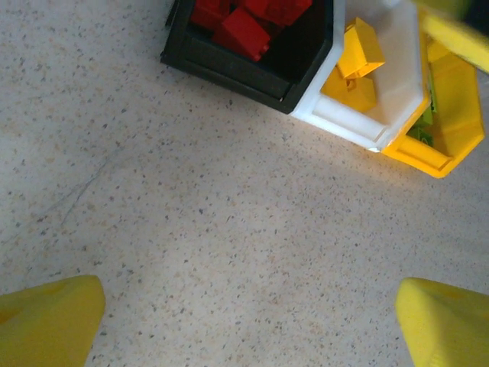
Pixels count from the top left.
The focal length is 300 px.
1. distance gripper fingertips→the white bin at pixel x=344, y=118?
About 9.3 in straight-line.
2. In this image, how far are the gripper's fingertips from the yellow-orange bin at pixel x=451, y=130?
15.5 in from the fingertips.
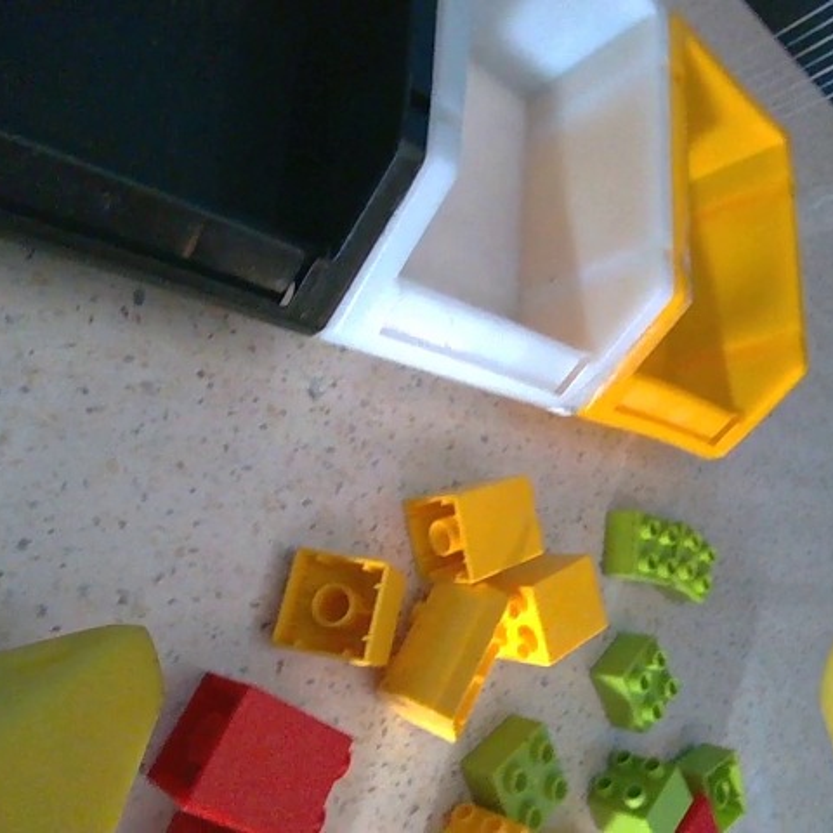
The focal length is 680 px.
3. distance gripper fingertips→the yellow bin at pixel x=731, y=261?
About 13.3 in straight-line.
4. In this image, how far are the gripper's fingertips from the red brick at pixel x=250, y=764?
4.7 in from the fingertips.
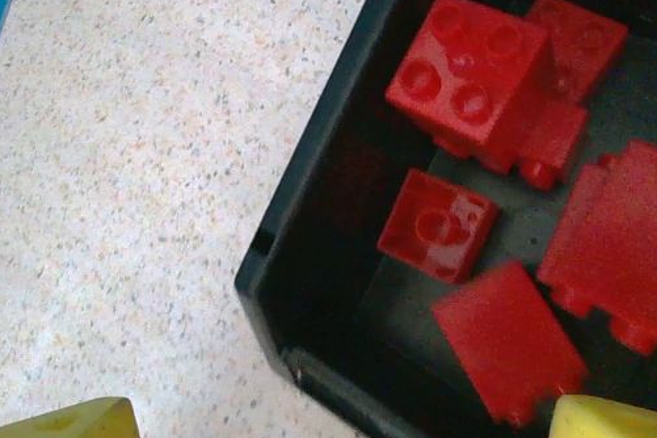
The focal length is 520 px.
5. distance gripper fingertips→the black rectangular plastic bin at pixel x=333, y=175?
About 3.1 in straight-line.
